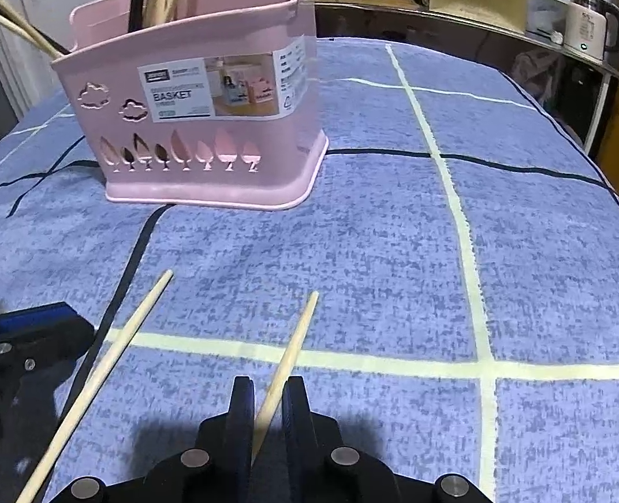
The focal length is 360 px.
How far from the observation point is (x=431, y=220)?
7.21 inches

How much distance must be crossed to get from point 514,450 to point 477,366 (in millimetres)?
38

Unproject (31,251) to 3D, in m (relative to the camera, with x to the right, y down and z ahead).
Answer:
(-0.185, -0.007, 0.186)

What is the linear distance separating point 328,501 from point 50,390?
135mm

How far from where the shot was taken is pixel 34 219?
0.21m

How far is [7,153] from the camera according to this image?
340 mm

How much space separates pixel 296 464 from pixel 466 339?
0.09 m

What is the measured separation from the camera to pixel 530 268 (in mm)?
158

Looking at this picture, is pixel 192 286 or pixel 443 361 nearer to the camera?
pixel 443 361

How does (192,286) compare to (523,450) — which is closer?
(523,450)

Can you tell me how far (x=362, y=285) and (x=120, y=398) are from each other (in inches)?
4.47

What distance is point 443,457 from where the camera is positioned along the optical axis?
0.335ft

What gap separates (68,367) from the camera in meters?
0.13

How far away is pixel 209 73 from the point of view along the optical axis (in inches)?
5.85

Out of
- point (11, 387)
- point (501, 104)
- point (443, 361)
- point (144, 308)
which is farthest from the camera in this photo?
point (501, 104)

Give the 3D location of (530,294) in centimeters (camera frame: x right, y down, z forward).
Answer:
(10.8, 1.6, 14.7)

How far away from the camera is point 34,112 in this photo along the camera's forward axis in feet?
1.47
